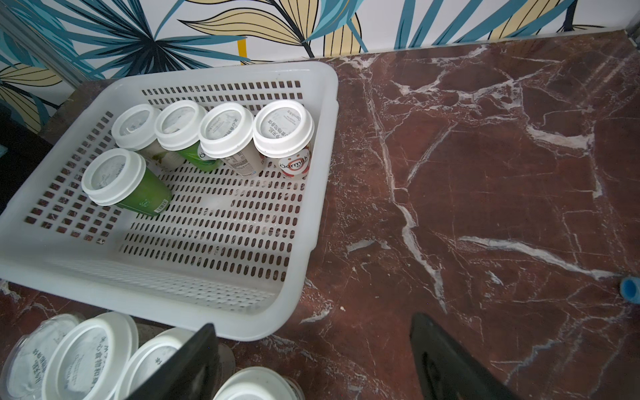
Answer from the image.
- Please report the distance between the fingertips and the barcode @ <160, 207>. (in cm) A rough figure will do. Write numbers in words.
- thirty-two centimetres
